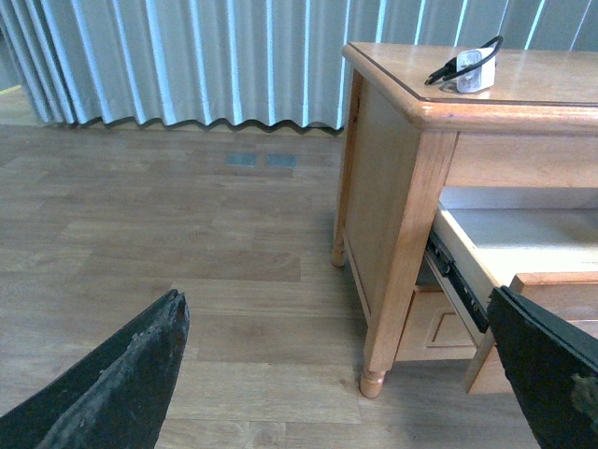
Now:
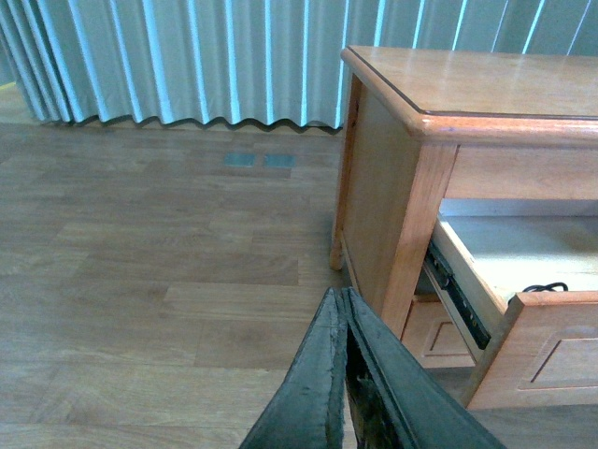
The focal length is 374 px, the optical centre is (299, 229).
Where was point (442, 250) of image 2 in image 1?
[443, 238]
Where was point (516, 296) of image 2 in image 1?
[516, 277]
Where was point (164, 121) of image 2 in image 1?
[167, 122]
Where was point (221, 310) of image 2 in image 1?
[224, 305]
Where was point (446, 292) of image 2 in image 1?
[447, 279]
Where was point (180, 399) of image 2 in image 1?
[184, 393]
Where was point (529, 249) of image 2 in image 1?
[530, 240]
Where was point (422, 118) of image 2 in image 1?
[422, 105]
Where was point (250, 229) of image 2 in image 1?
[253, 227]
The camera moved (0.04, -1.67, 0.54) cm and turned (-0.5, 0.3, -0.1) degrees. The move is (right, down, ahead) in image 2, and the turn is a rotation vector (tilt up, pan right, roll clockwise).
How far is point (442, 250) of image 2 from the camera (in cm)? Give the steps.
In image 1: (443, 238)
Lens distortion: small
Without the rotation = (443, 238) rotated by (0.5, -0.3, 0.1) degrees = (441, 235)
Parallax in y = 235 - 250 = -15 px
Pixels from centre = 235 - 229 = 6 px
Depth = (focal length * move down - pixels from centre * move ahead) / parallax = (374 * (-1.67) - 6 * 0.54) / (-15) = (-624.58 - 3.24) / (-15) = -627.82 / (-15) = 41.9 cm
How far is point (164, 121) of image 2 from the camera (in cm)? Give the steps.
In image 1: (167, 122)
Lens distortion: small
Without the rotation = (167, 122) rotated by (0.5, -0.3, 0.1) degrees = (165, 118)
Parallax in y = 118 - 121 = -3 px, too small to triangulate
Depth by eye: about 196.4 cm
